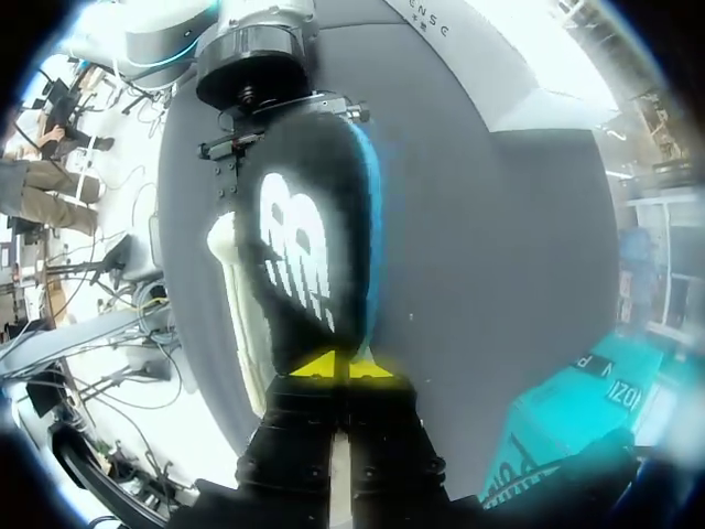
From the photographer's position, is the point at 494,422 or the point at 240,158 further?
the point at 494,422

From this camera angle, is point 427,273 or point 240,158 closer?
point 240,158

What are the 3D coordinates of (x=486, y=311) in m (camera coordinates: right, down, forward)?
(0.145, 0.045, 0.205)

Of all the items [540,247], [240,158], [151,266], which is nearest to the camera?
[240,158]

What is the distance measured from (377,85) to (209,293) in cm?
28.6

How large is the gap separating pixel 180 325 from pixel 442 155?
34.6 centimetres

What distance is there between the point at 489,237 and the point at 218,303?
0.286m

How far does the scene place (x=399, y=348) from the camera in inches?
8.34

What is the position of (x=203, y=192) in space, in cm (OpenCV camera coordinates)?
(-15.4, -8.1, 21.0)

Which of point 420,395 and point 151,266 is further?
point 151,266

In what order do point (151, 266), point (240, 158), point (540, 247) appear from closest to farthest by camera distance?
point (240, 158), point (540, 247), point (151, 266)

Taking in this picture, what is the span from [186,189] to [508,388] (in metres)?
0.458

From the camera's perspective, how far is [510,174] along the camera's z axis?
191mm

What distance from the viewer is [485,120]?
18.5 cm

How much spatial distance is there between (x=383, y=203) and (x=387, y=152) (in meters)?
0.051

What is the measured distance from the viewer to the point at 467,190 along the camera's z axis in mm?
196

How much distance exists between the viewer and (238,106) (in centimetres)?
12.7

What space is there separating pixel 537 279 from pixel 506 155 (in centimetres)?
14.3

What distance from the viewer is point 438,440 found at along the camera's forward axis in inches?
8.67

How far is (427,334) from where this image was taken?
0.686ft

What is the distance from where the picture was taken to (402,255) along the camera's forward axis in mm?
205

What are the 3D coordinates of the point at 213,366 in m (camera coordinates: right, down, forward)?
(-0.156, 0.117, 0.224)

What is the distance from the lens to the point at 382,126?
19.6 centimetres
